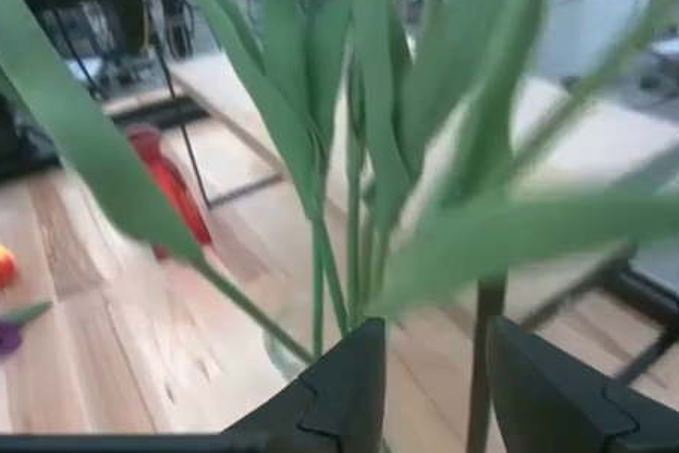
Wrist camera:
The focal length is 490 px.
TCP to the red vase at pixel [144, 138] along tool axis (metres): 0.32
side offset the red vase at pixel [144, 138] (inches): 9 to the left
